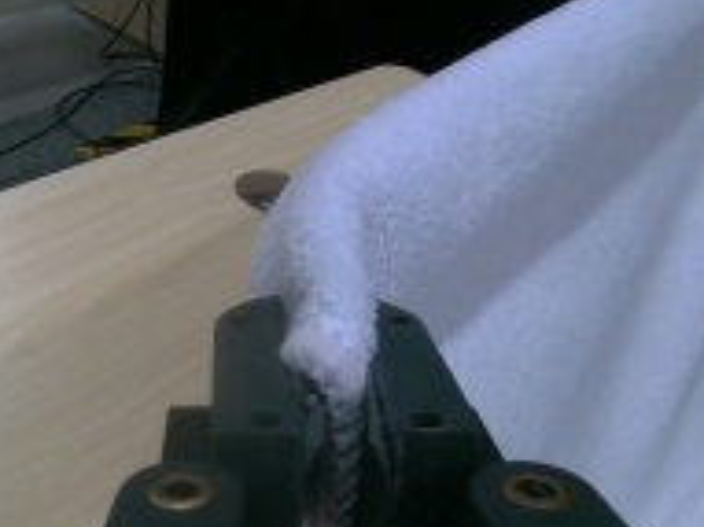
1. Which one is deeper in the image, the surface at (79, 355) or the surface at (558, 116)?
The surface at (79, 355), it's more distant.
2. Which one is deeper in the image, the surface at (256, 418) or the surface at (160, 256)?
The surface at (160, 256), it's more distant.
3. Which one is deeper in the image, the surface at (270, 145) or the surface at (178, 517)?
The surface at (270, 145), it's more distant.
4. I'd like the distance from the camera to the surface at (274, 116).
The depth is 23 in.
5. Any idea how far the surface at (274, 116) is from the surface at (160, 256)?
The distance is about 8 in.
